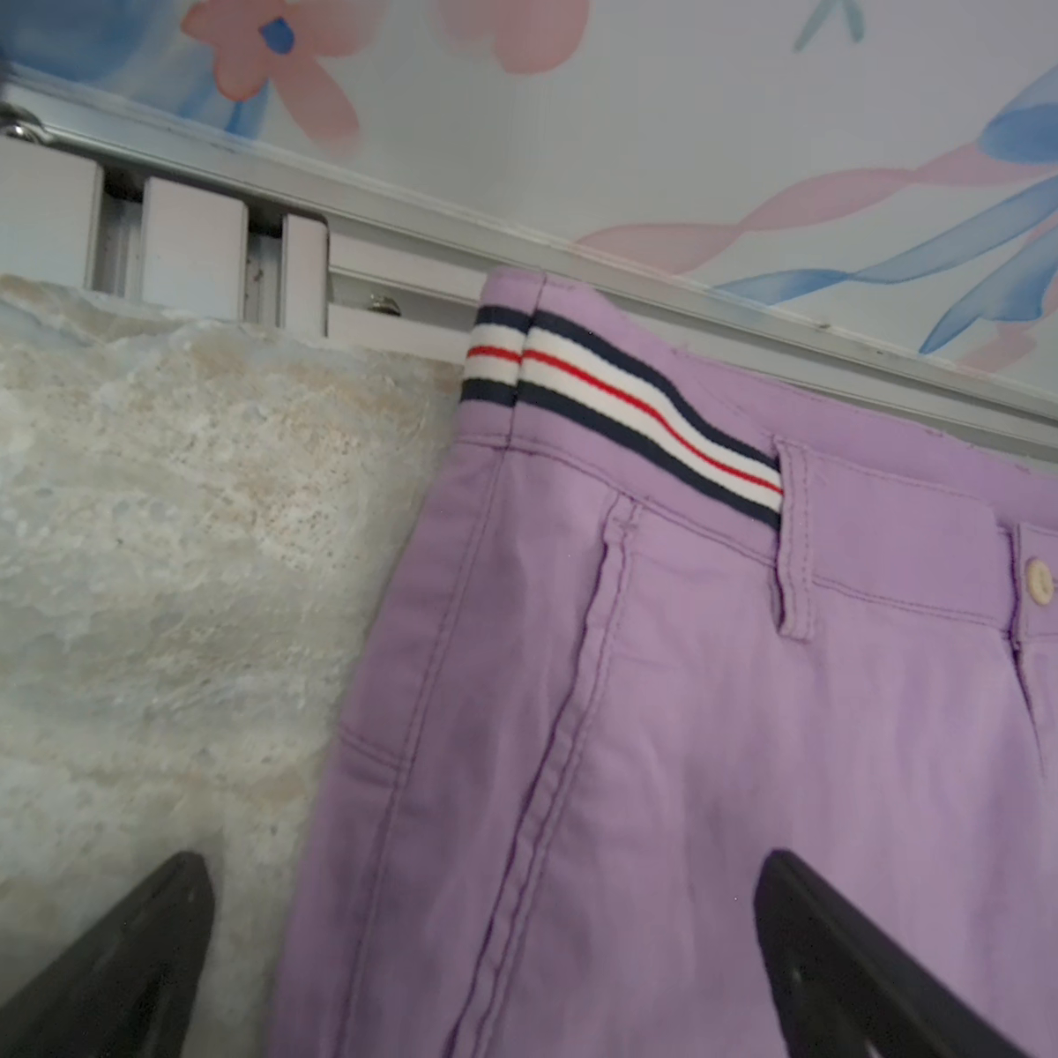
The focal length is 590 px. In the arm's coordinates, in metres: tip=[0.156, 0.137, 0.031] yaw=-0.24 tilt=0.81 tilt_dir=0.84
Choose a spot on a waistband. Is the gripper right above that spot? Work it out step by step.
Waistband: at (622, 401)
Going straight down, the gripper lands at: (451, 849)
Error right in the picture ≈ 0.036 m
Error up in the picture ≈ 0.085 m
Picture right, in the arm's axes = (cos(yaw), sin(yaw)) = (cos(-0.24), sin(-0.24)) = (0.971, -0.238)
Picture up, in the arm's axes = (-sin(yaw), cos(yaw)) = (0.238, 0.971)
Move = error right × picture right + error up × picture up = 0.036 × (0.971, -0.238) + 0.085 × (0.238, 0.971) = (0.055, 0.074) m
New position = tip + move = (0.156, 0.137) + (0.055, 0.074) = (0.211, 0.211) m
Length of the move = √(0.055² + 0.074²) = 0.092 m
Lined up (within 0.02 m)? 0.092 ≥ 0.02, so no
